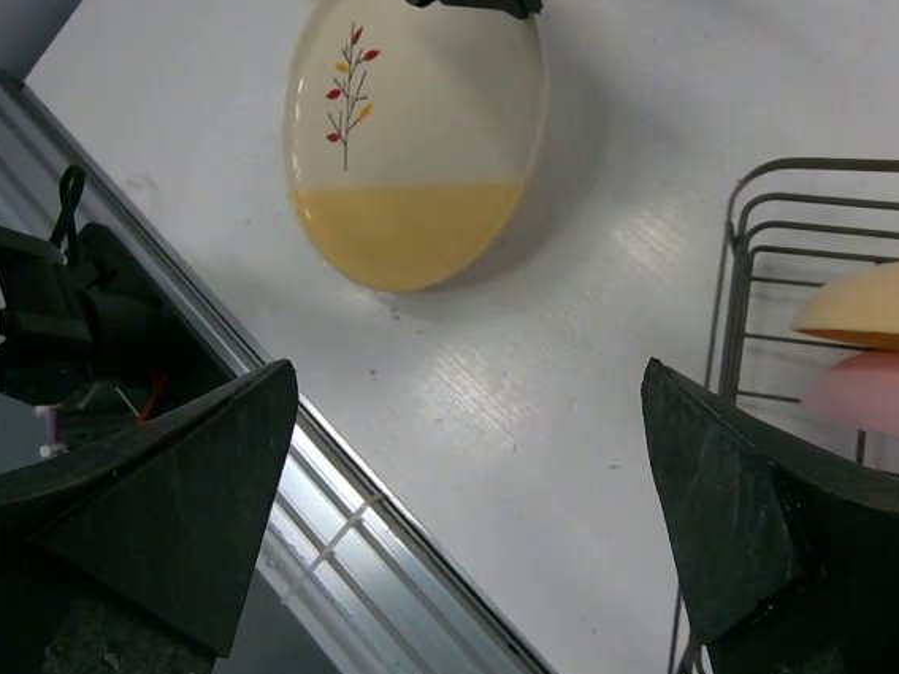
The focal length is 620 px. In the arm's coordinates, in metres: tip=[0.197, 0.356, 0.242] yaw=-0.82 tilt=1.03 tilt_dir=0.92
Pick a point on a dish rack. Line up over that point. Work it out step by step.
Dish rack: at (809, 221)
Spot straight below the gripper: (593, 381)
Gap right in the picture ≈ 0.121 m
Gap up in the picture ≈ 0.088 m
Picture right, in the arm's axes = (cos(yaw), sin(yaw)) = (cos(-0.82), sin(-0.82)) = (0.682, -0.731)
Picture up, in the arm's axes = (-sin(yaw), cos(yaw)) = (0.731, 0.682)
Move = gap right × picture right + gap up × picture up = 0.121 × (0.682, -0.731) + 0.088 × (0.731, 0.682) = (0.147, -0.028) m
New position = tip + move = (0.197, 0.356) + (0.147, -0.028) = (0.344, 0.328) m
Distance to move = √(0.147² + (-0.028)²) = 0.150 m
Lined up already (within 0.02 m)? 0.150 ≥ 0.02, so no
